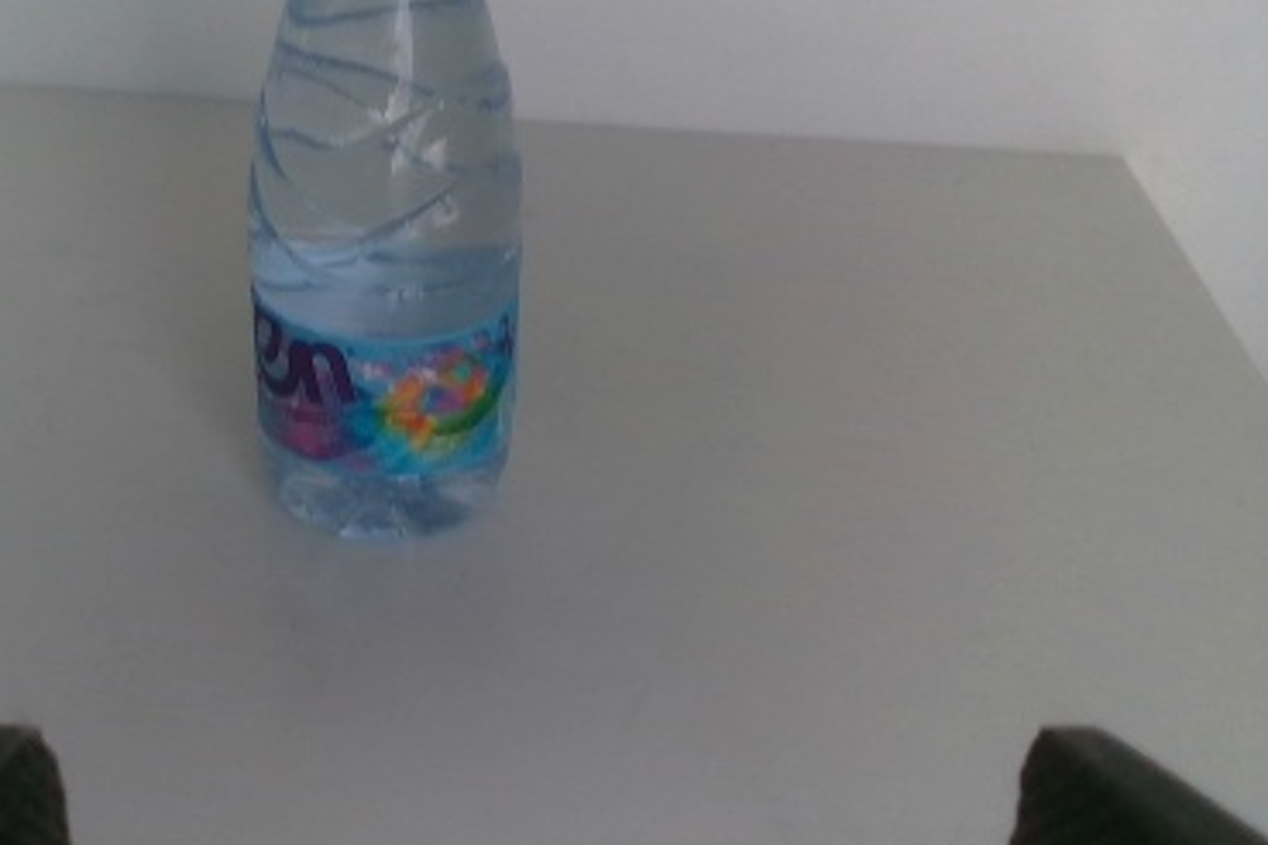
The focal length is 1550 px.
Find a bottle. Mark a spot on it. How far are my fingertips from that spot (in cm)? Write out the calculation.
Where the fingertips would meet: at (537, 842), depth ≈ 11.9 cm
Bottle: at (383, 173), depth ≈ 33.8 cm
Ahead = object depth − fingertip depth = 33.8 − 11.9 = 21.9 cm
Right of the fingertips ≈ -2.0 cm
Down from the fingertips ≈ -8.7 cm
Total distance = √(ahead² + right² + down²) = √(21.9² + (-2.0)² + (-8.7)²) = 23.6 cm
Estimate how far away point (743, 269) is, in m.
0.54
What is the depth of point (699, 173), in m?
0.61
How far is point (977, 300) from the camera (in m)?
0.52
